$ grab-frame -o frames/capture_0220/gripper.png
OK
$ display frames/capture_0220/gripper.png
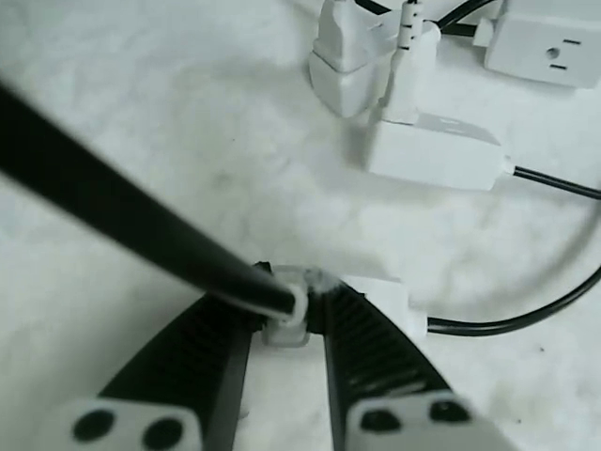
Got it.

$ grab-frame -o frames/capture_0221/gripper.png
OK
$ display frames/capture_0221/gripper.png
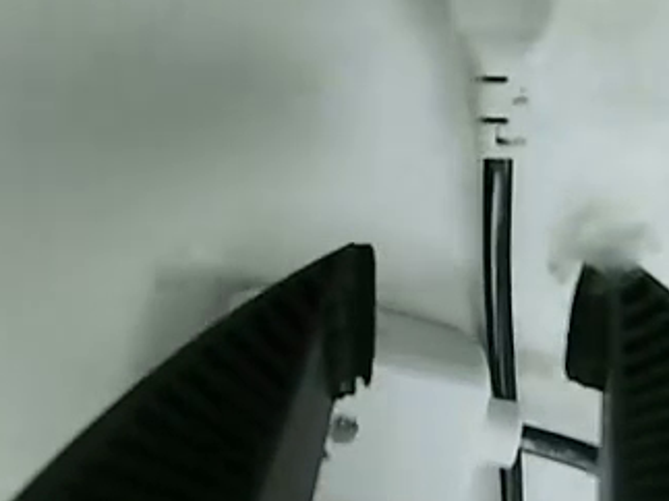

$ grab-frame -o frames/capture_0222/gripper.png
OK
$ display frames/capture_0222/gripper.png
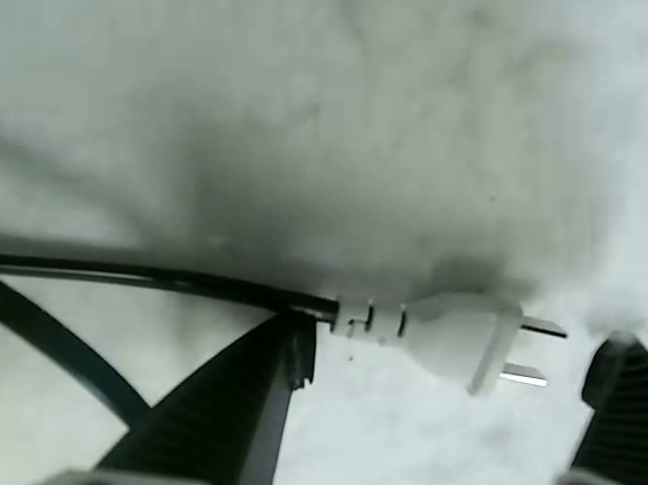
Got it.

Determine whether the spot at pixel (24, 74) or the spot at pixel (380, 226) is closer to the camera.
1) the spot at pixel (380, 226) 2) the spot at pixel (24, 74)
2

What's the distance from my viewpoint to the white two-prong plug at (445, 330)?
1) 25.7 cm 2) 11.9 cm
2

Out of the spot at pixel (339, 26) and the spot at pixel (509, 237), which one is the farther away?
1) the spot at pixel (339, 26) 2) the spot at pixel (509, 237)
2

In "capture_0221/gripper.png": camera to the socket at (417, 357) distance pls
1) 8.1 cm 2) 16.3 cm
2

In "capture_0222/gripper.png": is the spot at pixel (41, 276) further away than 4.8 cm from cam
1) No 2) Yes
2

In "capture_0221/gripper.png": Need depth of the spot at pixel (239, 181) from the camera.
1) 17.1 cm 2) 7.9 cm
1

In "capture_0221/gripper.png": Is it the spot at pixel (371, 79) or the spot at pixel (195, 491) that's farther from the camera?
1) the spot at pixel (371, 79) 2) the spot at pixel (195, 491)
1

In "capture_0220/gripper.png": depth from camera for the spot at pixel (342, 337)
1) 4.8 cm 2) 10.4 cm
2

